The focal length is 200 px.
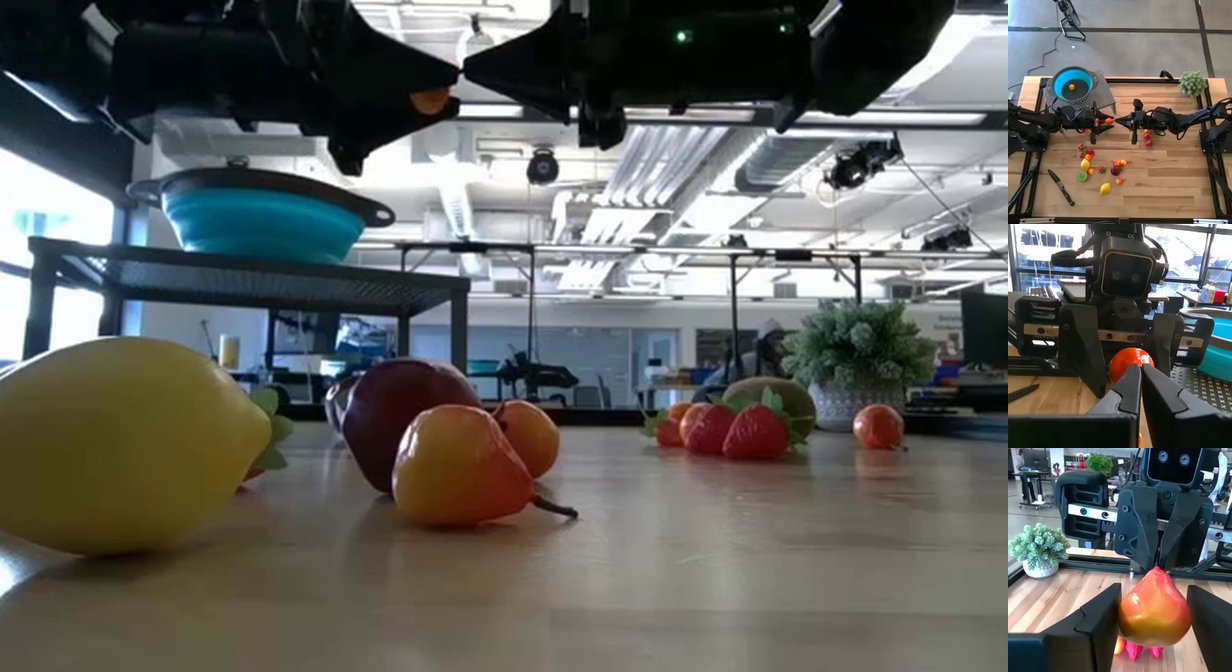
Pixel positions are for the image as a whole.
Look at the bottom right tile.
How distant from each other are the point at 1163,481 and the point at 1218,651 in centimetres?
15.1

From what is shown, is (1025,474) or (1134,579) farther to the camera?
(1025,474)

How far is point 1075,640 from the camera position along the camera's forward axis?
2.05 inches

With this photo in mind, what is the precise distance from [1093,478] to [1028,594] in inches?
17.26

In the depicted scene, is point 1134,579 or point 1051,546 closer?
point 1051,546

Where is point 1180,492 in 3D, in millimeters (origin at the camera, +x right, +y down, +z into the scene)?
(52, -58, 170)

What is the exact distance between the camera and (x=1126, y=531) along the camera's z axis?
0.568 feet

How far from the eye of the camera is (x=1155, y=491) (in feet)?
0.555

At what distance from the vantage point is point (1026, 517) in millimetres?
4885

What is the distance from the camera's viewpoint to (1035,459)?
5095 mm

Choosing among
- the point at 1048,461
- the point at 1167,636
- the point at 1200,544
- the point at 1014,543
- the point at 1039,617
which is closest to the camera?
the point at 1167,636

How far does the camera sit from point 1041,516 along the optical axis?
16.465 ft

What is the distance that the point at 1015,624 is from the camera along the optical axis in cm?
42.4

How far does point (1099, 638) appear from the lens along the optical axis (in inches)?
2.62

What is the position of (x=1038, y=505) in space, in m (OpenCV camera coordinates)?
(-2.117, -1.420, 5.431)

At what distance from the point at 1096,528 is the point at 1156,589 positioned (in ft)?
0.408

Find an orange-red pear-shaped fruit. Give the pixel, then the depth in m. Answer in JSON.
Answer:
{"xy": [1154, 610], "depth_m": 0.083}

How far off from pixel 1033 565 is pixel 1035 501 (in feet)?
17.692
